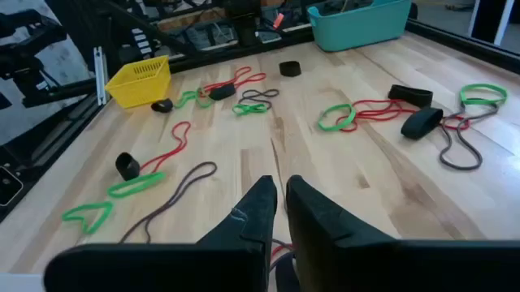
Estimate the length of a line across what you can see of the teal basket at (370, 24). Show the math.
True size ≈ 19.1 cm
Edge pixels: (313, 30), (406, 20)
Size in pixels = √((406 − 313)² + (30 − 20)²) = 94 px
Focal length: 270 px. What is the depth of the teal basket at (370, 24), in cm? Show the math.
Distance = focal length × true size / size in pixels = 270 × 19.1 / 94 = 54.9 cm
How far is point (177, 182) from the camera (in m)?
0.331
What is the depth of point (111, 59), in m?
0.662
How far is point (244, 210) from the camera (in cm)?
7.4
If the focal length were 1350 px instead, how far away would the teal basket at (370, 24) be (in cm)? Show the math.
Distance = focal length × true size / size in pixels = 1350 × 19.1 / 94 = 274.3 cm
